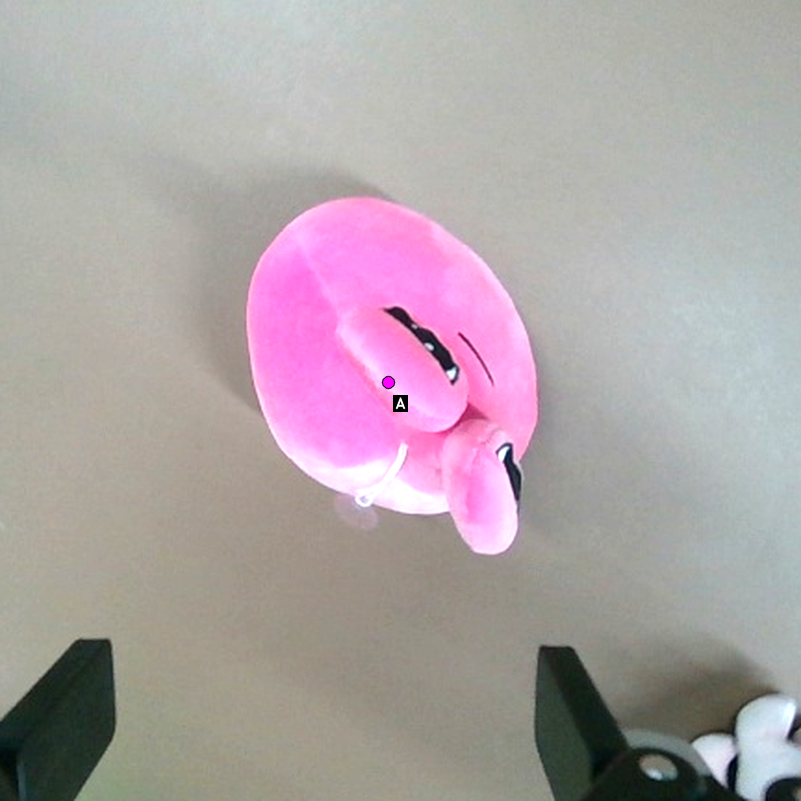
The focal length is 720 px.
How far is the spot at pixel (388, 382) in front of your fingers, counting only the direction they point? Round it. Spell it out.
five inches
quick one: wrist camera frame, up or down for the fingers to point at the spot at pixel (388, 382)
up
